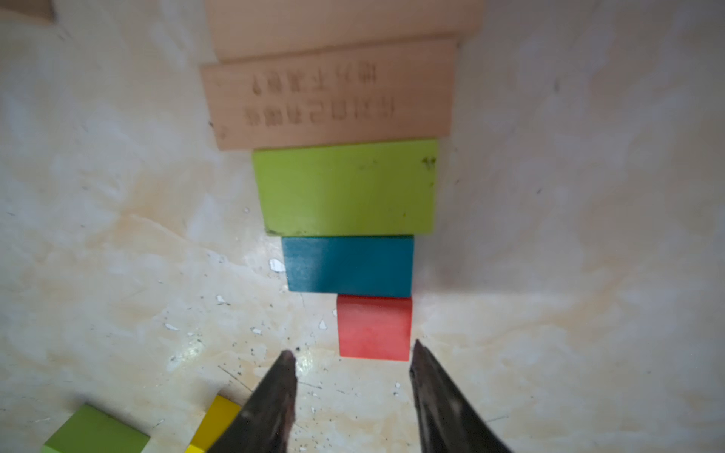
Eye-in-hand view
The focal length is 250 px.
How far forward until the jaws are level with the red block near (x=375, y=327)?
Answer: About 13 mm
